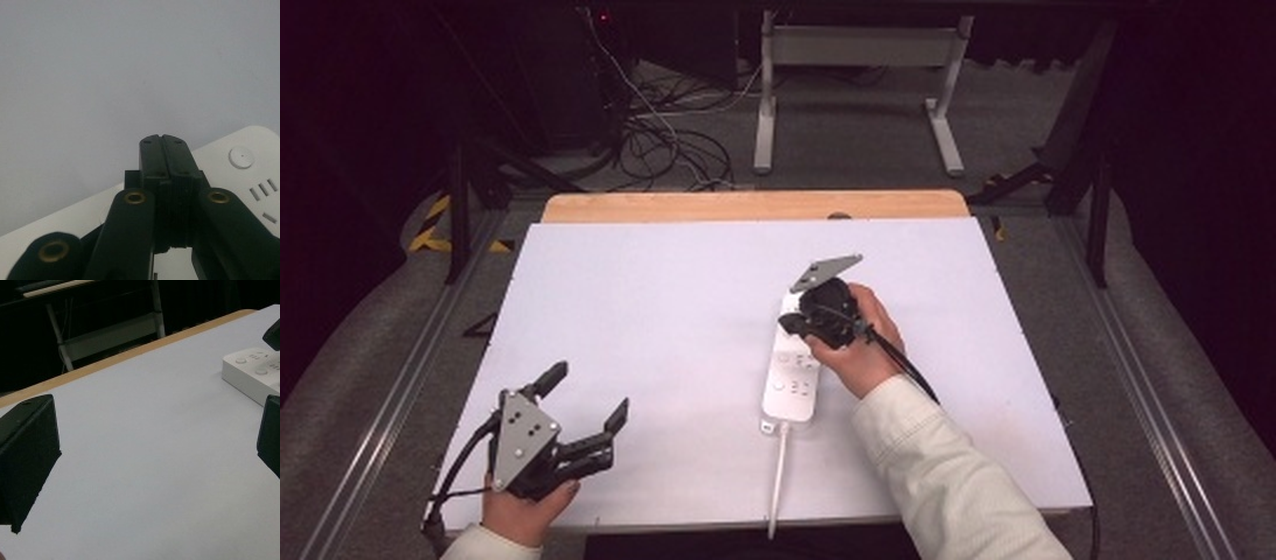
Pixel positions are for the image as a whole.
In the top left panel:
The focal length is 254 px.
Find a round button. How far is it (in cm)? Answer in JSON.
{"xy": [240, 158], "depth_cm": 14.8}
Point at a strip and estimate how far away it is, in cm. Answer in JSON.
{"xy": [265, 192], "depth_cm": 14.0}
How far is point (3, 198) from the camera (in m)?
0.170
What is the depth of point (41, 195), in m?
0.171
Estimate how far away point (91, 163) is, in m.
0.181
